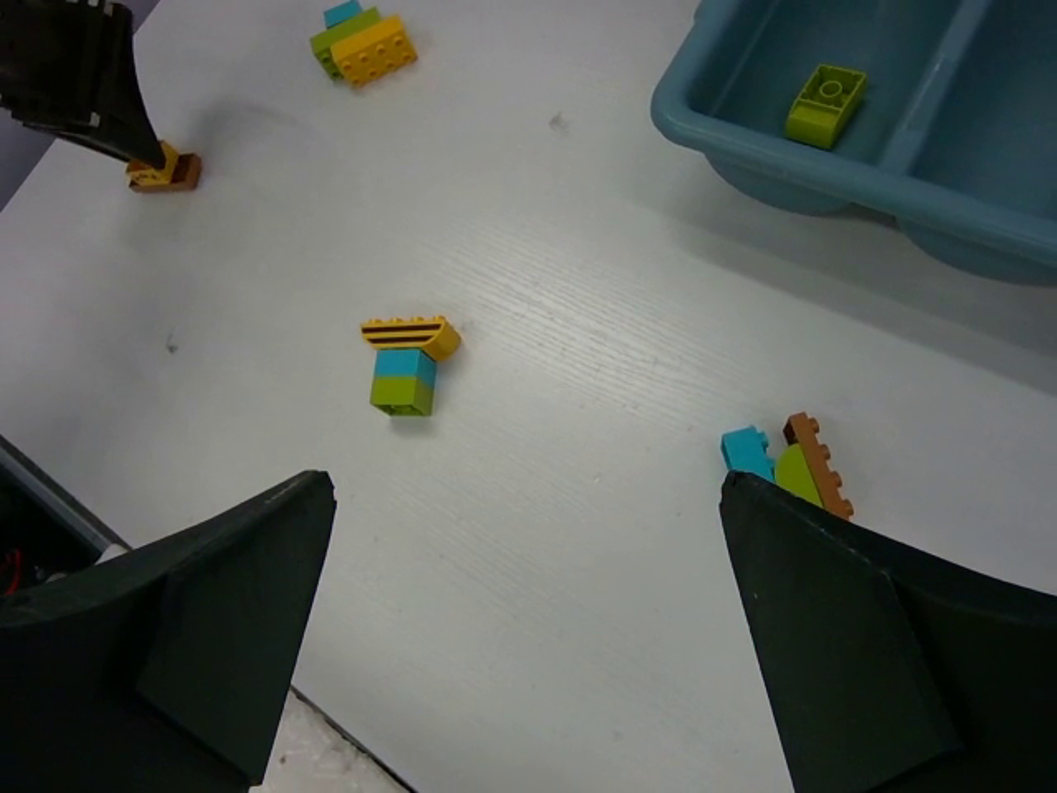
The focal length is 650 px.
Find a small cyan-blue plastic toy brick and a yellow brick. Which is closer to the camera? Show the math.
Small cyan-blue plastic toy brick: pixel (393, 362), depth ≈ 43.4 cm
Yellow brick: pixel (372, 53), depth ≈ 53.3 cm
Compare the depths: 43.4 < 53.3
Closer to the camera: small cyan-blue plastic toy brick
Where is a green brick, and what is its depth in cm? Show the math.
Pixel: (393, 395)
Edges: (370, 396), (431, 396)
Size in the image = 431 - 370 = 61 px
True size ≈ 4.0 cm
Depth = focal length × true size / size in the image = 650 × 4.0 / 61 = 42.6 cm
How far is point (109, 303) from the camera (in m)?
0.558
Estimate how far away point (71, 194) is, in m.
0.611
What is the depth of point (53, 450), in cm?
52.7
